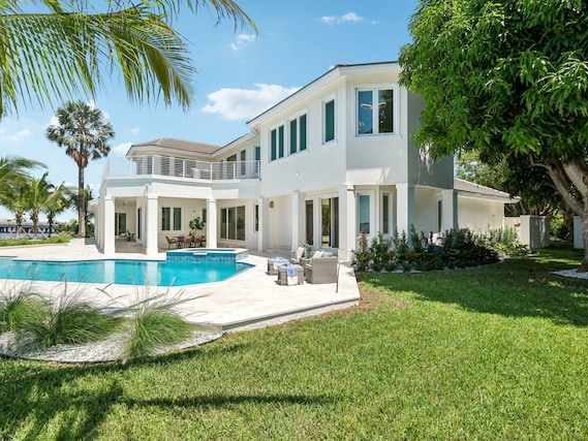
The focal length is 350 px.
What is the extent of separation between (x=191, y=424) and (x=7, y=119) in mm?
4363

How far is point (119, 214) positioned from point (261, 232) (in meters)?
18.6

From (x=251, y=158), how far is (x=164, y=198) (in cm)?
748

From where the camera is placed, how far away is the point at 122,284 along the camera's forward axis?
35.4ft

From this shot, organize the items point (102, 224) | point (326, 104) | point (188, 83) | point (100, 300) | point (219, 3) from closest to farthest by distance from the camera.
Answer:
1. point (219, 3)
2. point (188, 83)
3. point (100, 300)
4. point (326, 104)
5. point (102, 224)

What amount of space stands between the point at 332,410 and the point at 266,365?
1.36m

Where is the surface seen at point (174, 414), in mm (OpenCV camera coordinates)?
(-1269, 2053, 3641)

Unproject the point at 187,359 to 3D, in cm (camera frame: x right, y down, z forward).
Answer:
(-155, 203, 503)

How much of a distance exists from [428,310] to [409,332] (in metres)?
1.73

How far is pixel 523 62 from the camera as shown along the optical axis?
764 cm

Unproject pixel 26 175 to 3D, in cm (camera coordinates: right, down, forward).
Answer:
(-1988, -337, 2539)

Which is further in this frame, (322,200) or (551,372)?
(322,200)

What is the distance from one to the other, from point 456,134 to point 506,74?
6.26ft

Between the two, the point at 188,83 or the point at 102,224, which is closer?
the point at 188,83

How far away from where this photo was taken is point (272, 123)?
1984 cm

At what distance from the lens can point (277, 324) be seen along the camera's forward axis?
22.5 ft

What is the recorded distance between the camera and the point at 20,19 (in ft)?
12.1

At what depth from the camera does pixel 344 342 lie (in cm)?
573

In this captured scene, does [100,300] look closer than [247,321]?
No

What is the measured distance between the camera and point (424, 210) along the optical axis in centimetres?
1878

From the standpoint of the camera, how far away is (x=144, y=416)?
142 inches

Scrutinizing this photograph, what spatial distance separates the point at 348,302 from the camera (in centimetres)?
821

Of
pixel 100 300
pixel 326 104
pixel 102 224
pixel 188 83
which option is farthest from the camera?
pixel 102 224
